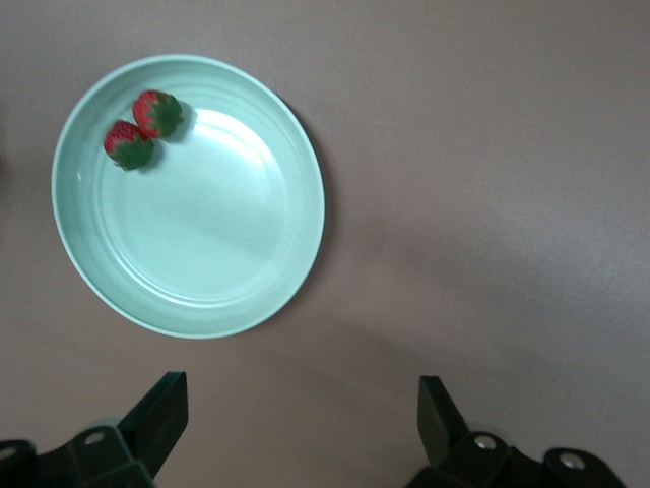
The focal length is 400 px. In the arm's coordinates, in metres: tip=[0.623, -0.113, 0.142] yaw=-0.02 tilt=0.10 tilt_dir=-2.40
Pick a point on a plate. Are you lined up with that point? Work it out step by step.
Plate: pixel (203, 244)
Where the gripper would land: (328, 299)
Error right in the image ≈ -0.096 m
Error up in the image ≈ 0.044 m
Image right, in the arm's axes = (cos(yaw), sin(yaw)) = (cos(-0.02), sin(-0.02)) = (1.000, -0.020)
Image up, in the arm's axes = (-sin(yaw), cos(yaw)) = (0.020, 1.000)
Move = error right × image right + error up × image up = -0.096 × (1.000, -0.020) + 0.044 × (0.020, 1.000) = (-0.095, 0.046) m
Target = tip + move = (0.623, -0.113) + (-0.095, 0.046) = (0.528, -0.067) m
Distance to move = √((-0.095)² + 0.046²) = 0.106 m
Lined up (within 0.02 m)? 0.106 ≥ 0.02, so no
